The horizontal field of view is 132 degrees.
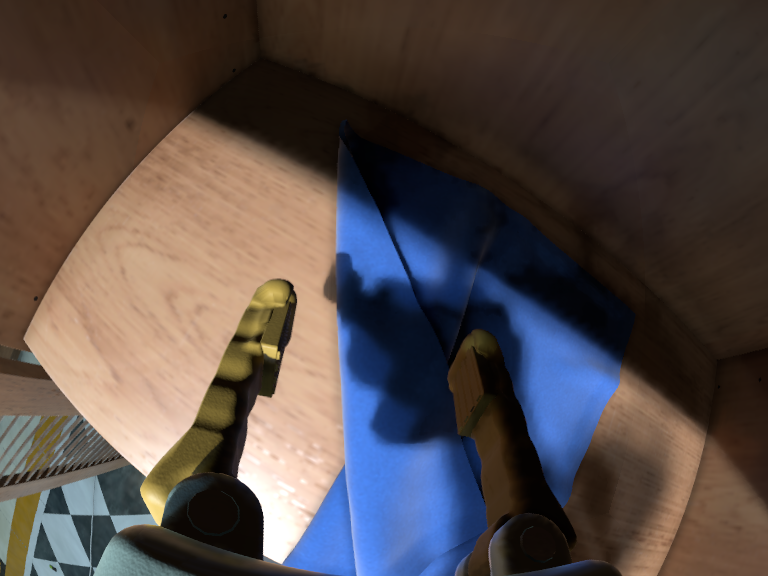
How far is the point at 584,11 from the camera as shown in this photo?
4.75 inches

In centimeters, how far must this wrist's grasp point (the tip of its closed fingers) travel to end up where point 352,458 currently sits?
7.9

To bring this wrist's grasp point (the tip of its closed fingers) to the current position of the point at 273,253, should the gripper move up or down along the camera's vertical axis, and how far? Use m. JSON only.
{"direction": "up", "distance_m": 0.044}

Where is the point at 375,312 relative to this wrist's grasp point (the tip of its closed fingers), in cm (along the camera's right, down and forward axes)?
(-0.2, -0.6, 6.3)

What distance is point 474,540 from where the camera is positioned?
0.573 feet

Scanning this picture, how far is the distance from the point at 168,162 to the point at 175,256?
0.293 feet

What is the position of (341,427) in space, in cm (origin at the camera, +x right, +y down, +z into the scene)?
(-2.6, 8.5, 18.9)

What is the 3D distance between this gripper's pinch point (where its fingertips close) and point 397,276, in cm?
7.5

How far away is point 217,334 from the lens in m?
0.19

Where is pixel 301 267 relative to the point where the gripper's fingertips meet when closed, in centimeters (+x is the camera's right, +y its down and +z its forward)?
(-5.2, -3.4, 8.1)

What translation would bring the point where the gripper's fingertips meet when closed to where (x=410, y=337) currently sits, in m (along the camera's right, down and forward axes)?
(0.018, 0.008, 0.054)

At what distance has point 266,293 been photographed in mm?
115

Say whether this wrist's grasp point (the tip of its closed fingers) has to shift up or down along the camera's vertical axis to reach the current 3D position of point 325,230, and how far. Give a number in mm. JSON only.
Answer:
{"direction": "up", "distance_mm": 60}

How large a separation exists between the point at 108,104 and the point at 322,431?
0.27 metres

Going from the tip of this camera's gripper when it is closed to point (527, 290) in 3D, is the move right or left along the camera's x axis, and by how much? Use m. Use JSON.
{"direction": "right", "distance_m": 0.112}

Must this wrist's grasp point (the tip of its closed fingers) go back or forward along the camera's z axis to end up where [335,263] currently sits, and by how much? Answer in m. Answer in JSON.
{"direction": "forward", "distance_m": 0.086}

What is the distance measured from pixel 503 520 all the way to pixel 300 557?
0.516 feet

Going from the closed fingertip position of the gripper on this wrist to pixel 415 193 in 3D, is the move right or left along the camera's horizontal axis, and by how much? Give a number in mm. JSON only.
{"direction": "right", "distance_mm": 27}

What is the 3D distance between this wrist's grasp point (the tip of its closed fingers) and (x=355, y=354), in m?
0.05

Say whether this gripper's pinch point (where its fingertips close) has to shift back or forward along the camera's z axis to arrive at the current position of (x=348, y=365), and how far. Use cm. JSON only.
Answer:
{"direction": "forward", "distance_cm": 4.8}
